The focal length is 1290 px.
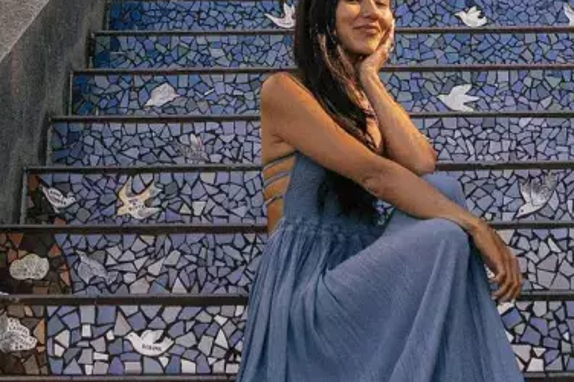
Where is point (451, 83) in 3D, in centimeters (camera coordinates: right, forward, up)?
(53, 412, 35)

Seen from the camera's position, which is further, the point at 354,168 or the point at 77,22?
the point at 77,22

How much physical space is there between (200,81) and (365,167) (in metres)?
1.66

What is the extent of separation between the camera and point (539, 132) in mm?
3797

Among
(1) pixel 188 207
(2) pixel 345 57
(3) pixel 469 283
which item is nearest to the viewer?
(3) pixel 469 283

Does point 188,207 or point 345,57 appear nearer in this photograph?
point 345,57

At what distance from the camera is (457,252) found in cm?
241

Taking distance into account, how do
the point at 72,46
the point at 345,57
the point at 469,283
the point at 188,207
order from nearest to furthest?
the point at 469,283 → the point at 345,57 → the point at 188,207 → the point at 72,46

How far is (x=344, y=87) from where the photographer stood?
9.34 feet

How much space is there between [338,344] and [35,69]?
1693 mm

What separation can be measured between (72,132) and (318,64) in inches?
50.9

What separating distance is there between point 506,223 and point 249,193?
2.49 ft

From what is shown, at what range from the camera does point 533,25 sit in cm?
452

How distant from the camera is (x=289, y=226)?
272cm

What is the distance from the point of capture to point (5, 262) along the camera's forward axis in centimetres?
339

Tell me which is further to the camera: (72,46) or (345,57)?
(72,46)

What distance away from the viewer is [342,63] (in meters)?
2.90

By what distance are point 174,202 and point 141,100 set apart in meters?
0.67

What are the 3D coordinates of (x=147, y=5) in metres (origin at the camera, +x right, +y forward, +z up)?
(-0.51, 4.74, 0.68)

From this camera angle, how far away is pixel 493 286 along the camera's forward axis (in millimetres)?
2923

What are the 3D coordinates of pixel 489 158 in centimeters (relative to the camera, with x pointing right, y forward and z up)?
(60, 379, 10)

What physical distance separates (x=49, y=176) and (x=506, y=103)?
1.42 meters

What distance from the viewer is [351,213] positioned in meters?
2.75
